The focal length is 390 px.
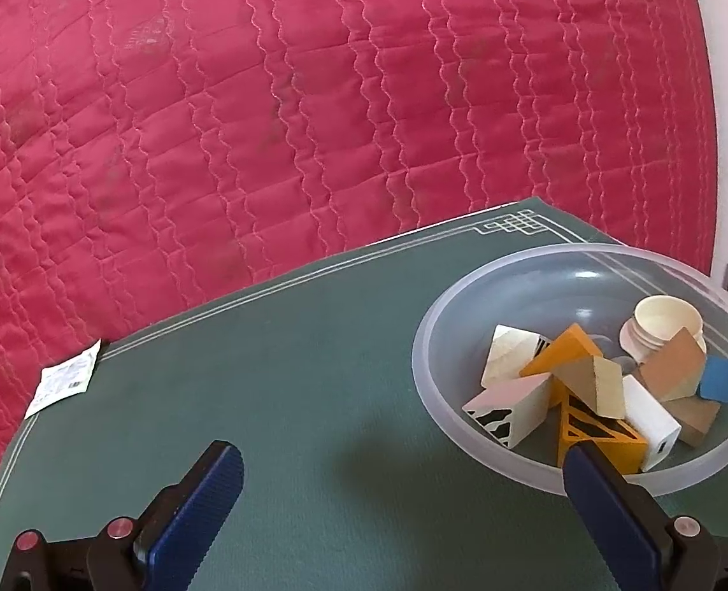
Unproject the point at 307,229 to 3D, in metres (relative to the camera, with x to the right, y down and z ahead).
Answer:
(-0.070, -0.082, 0.482)

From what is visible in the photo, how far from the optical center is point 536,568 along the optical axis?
128mm

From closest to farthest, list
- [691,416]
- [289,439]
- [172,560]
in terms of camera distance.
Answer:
1. [172,560]
2. [691,416]
3. [289,439]

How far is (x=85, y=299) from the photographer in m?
0.452

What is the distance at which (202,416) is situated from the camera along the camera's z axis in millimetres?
289

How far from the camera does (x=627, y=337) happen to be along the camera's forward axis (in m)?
0.215

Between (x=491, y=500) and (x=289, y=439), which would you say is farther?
(x=289, y=439)

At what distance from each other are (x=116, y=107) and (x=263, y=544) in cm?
48.5

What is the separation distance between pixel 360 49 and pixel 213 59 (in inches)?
6.78

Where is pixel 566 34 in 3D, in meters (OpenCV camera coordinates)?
(0.266, -0.376, 0.406)

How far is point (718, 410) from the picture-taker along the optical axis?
0.453 ft

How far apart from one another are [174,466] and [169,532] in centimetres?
22.0

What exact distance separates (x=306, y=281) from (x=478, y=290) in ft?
0.735

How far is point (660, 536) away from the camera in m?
0.050

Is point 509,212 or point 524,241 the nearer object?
point 524,241

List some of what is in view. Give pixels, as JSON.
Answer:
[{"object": "paper slip", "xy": [64, 379]}]

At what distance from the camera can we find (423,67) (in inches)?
16.40

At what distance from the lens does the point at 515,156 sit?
480mm
